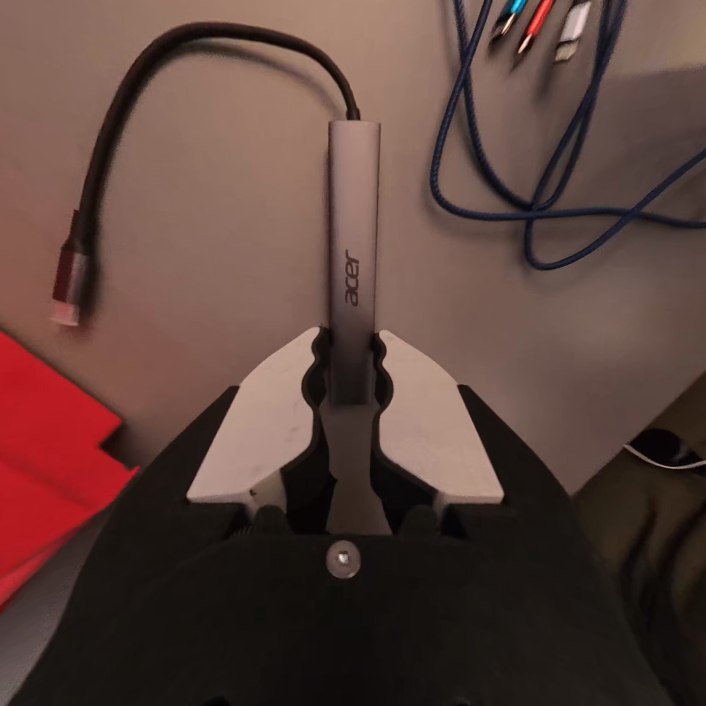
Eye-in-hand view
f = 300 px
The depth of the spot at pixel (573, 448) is 19.7 centimeters.
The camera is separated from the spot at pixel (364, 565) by 4.9 centimeters.
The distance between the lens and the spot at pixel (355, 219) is 12.6 centimeters.
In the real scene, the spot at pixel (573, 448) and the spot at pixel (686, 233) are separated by 14.4 centimeters, point to point.
